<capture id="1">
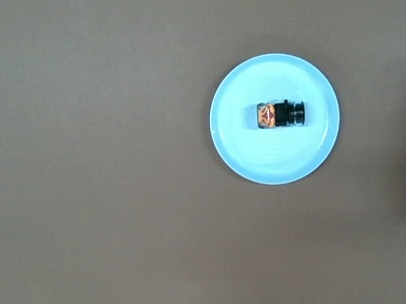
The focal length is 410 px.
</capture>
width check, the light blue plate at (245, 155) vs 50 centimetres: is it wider nope
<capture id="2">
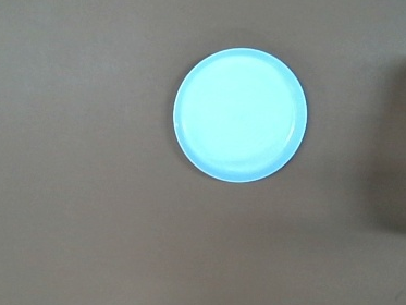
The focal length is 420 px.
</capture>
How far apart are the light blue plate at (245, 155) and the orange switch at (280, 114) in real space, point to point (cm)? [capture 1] 8.0 centimetres
